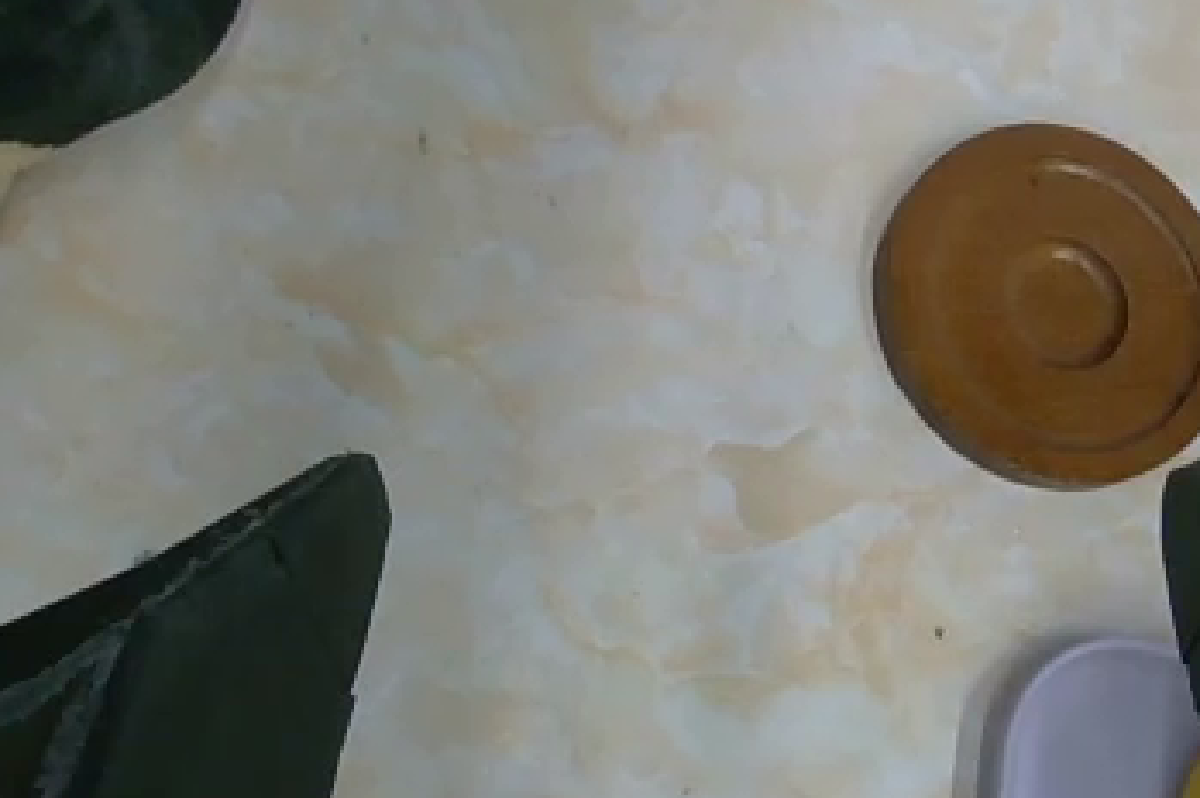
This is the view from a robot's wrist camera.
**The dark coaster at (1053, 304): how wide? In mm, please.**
roughly 107 millimeters

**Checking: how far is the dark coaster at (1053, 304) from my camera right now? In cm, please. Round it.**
roughly 39 centimeters

